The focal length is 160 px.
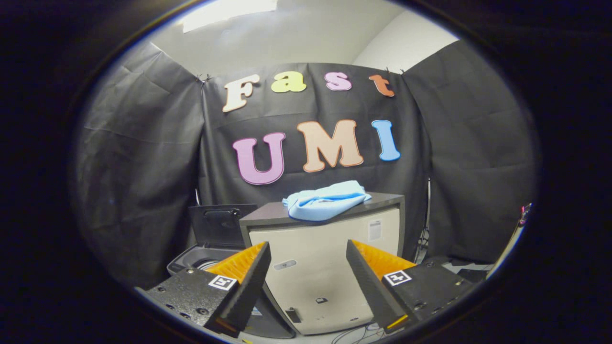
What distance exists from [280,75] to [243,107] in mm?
366

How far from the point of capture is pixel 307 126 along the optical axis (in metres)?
0.804

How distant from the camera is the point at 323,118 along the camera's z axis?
820 millimetres

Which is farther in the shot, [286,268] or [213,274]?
[286,268]

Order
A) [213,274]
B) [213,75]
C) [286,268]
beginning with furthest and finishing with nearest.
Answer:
1. [213,75]
2. [286,268]
3. [213,274]

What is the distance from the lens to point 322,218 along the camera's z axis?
0.290 meters

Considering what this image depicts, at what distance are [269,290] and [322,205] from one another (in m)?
0.308

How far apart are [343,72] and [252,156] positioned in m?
0.928

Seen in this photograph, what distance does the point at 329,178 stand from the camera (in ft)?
2.720

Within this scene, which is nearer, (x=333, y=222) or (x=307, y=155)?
(x=333, y=222)

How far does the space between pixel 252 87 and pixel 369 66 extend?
41.91 inches

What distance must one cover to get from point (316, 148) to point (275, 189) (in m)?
0.334

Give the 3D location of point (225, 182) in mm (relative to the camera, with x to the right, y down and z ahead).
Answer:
(-496, 27, 824)

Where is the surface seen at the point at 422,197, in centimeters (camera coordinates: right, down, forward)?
(79.7, 15.7, 89.9)

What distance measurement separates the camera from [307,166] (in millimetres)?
814

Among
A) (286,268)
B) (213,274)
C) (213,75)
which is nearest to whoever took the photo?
(213,274)

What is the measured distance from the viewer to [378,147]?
0.848m

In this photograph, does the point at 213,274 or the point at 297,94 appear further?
the point at 297,94

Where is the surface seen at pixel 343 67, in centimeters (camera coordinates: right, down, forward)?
(25.2, -96.0, 87.6)

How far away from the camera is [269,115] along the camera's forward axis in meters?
0.808

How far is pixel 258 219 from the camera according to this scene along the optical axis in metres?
0.294

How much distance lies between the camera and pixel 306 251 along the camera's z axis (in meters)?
0.302

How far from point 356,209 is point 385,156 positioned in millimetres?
687
